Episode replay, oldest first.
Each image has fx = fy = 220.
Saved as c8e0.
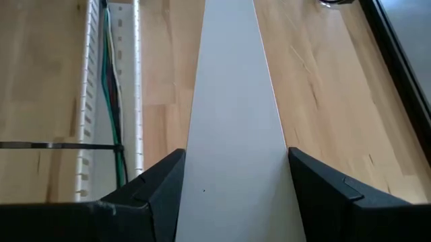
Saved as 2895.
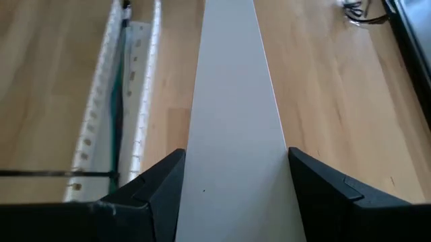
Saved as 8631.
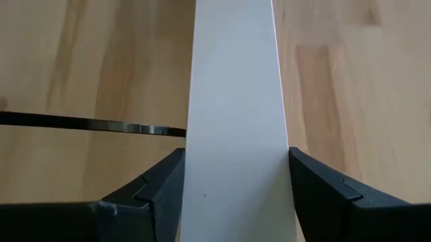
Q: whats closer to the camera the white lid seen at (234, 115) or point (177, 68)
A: the white lid seen at (234, 115)
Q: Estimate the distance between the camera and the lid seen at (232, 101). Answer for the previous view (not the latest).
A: about 11.7 centimeters
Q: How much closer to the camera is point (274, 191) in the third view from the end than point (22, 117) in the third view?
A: 10.0 centimeters
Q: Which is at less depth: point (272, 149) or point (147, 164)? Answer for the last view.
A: point (272, 149)
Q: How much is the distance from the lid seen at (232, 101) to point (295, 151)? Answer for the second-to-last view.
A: about 4.1 centimeters
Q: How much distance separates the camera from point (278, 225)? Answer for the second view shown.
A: about 8.0 centimeters
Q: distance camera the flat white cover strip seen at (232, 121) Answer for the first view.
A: about 10.7 centimeters
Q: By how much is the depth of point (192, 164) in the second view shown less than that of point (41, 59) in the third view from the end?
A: 15.5 centimeters
